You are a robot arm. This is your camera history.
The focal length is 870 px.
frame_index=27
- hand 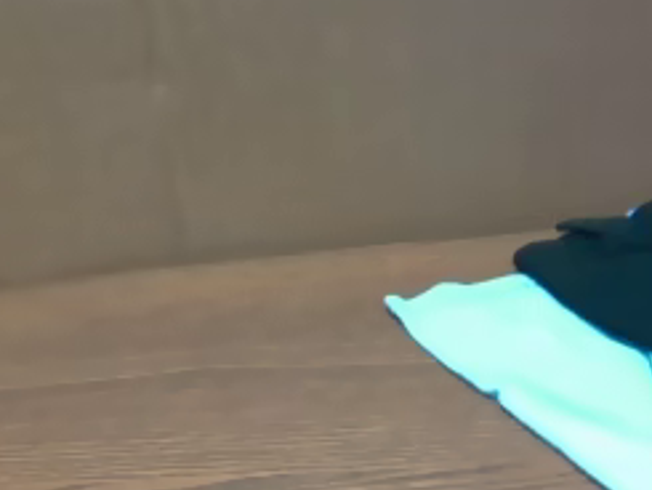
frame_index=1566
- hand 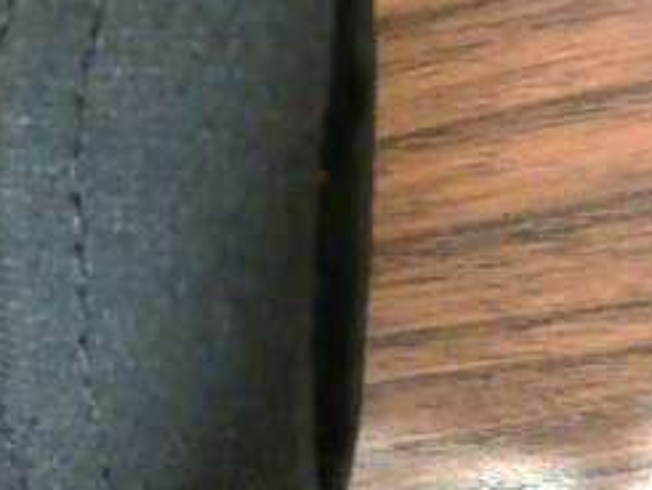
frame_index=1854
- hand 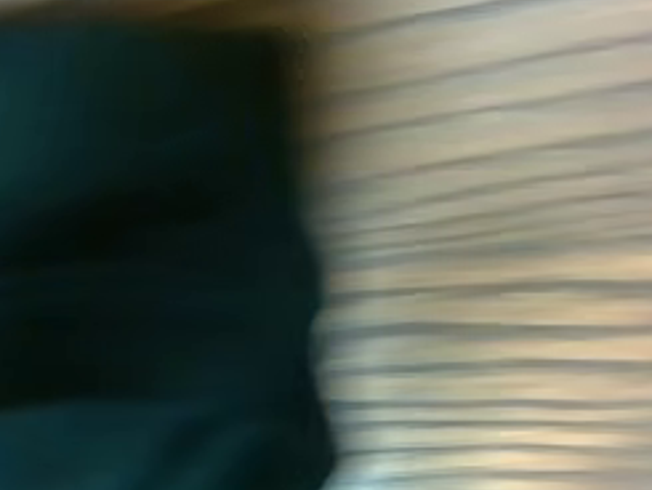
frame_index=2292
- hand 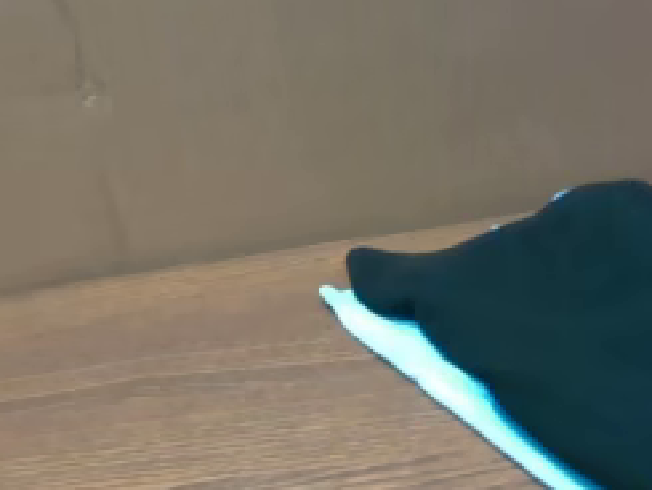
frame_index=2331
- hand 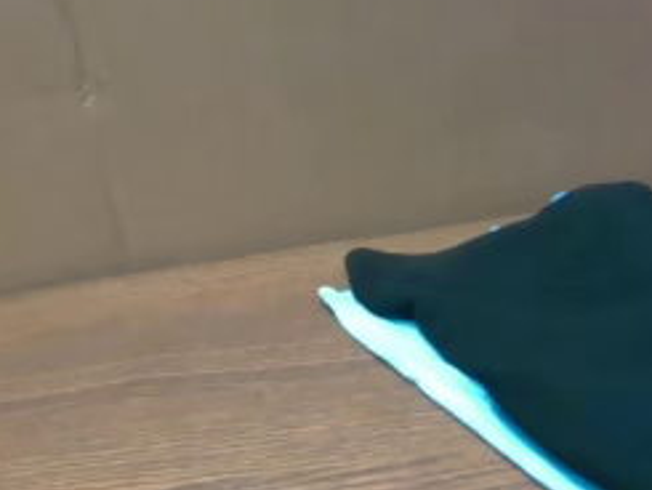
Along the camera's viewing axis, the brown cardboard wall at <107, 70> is 57.4 cm out.
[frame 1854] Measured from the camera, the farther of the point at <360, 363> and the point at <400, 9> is the point at <360, 363>.
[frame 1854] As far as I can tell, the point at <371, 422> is 19.0 cm from the camera.
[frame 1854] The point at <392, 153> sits 16.8 cm from the camera.
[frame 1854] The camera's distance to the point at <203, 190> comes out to 16.2 cm.
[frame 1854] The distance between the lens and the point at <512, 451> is 19.5 cm.
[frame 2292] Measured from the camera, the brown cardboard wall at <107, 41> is 56.5 cm away.
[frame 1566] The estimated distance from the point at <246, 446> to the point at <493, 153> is 3.1 cm.
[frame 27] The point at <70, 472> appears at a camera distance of 41.3 cm.
